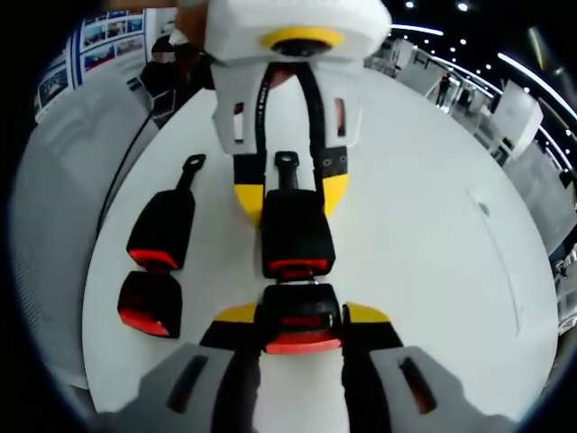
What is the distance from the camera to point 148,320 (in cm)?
8.3

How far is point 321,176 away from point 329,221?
58 mm

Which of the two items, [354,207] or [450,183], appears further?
[450,183]

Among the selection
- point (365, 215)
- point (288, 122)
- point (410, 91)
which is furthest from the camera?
point (410, 91)

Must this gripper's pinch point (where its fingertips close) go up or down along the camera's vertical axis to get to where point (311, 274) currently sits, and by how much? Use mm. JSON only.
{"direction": "up", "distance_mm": 26}

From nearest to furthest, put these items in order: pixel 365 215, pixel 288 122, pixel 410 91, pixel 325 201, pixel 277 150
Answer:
pixel 325 201 < pixel 365 215 < pixel 277 150 < pixel 288 122 < pixel 410 91

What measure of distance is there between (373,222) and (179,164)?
24.6 cm

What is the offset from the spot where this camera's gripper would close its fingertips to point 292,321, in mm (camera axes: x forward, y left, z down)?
(-29, 5, -5)

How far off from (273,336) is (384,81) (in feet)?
4.176

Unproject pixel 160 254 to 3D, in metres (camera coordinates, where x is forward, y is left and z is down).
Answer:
(0.111, 0.097, 0.024)

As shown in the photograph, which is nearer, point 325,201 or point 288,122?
point 325,201

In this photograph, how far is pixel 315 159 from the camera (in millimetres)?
126

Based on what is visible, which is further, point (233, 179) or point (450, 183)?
point (450, 183)

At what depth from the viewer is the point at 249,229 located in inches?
6.52

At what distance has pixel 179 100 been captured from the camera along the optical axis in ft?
4.270

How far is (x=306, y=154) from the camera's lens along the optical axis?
0.238m

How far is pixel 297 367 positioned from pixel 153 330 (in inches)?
4.01

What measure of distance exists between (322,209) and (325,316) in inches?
3.14

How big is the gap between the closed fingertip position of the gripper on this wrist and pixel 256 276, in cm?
4.2

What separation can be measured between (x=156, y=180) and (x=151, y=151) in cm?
9.1

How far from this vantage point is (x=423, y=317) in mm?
126

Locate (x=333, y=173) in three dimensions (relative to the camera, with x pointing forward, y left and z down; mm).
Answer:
(131, -28, -34)

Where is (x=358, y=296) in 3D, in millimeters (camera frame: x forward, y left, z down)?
(138, -51, 60)

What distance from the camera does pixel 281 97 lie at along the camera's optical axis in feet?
1.223

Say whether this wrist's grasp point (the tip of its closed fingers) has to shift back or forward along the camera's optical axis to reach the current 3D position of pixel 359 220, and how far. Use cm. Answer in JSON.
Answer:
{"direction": "forward", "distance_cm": 5.7}

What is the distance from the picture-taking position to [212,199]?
0.182m

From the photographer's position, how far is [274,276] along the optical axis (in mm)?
127
